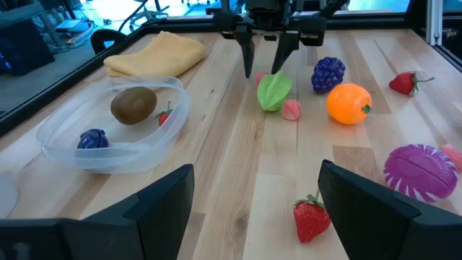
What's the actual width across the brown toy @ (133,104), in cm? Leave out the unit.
6.3

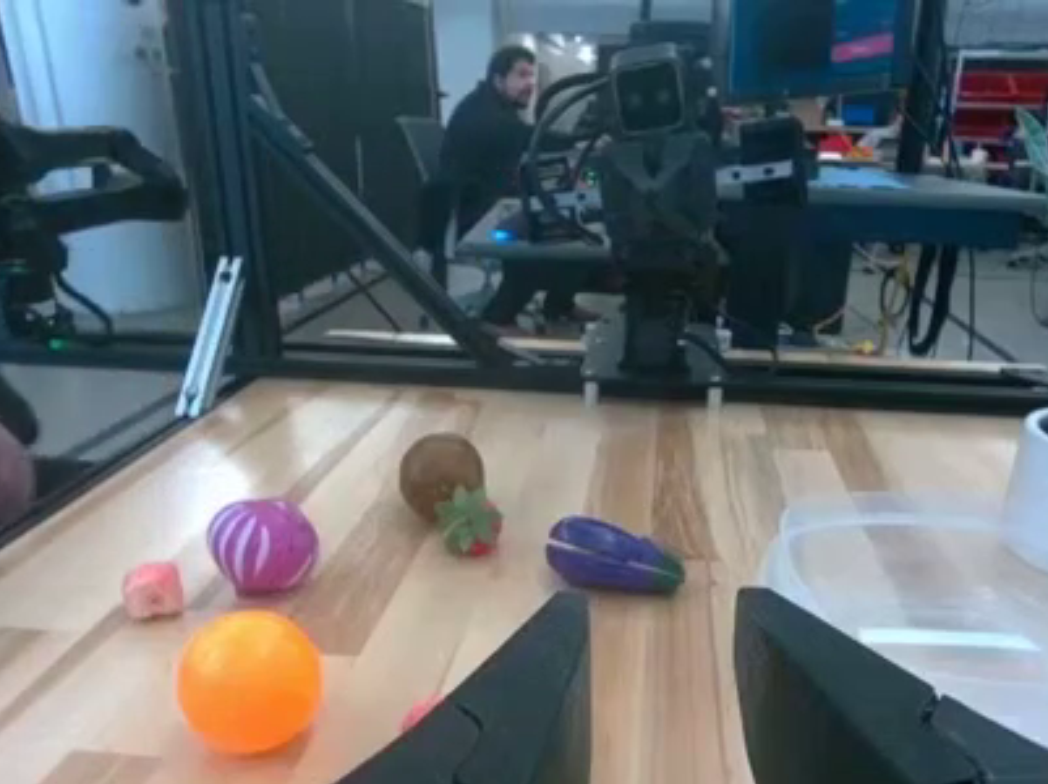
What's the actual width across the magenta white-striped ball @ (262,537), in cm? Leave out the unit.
5.1

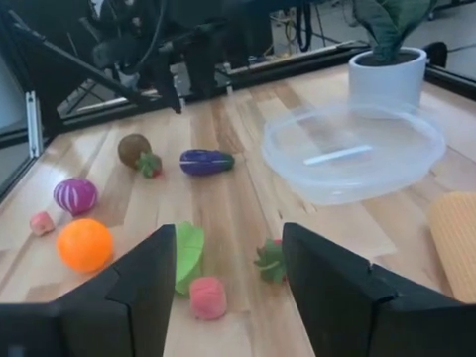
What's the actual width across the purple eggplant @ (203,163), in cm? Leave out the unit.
3.3

